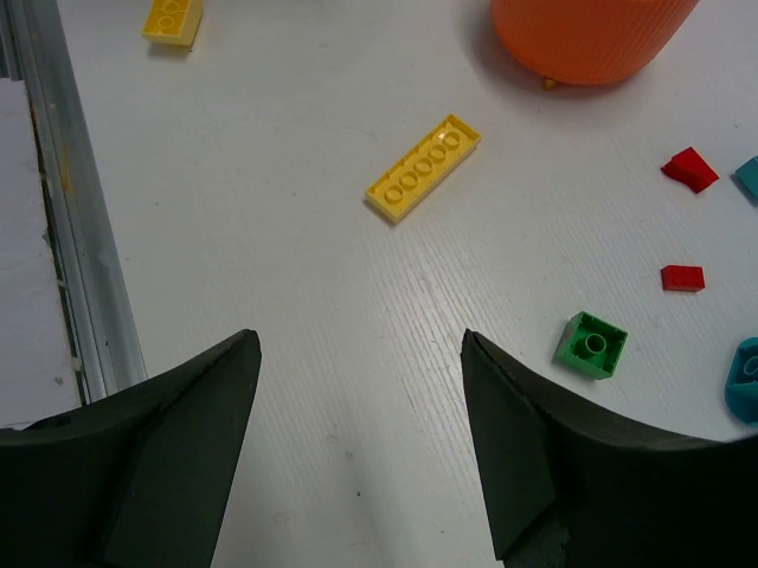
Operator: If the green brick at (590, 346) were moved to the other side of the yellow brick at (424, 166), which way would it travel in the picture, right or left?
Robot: left
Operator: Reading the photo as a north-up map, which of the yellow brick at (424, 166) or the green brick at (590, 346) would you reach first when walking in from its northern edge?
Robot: the yellow brick
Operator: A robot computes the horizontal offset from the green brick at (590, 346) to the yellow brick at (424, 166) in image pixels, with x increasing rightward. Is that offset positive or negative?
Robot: negative
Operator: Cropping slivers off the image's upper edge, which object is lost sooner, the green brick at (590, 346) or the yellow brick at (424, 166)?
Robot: the yellow brick
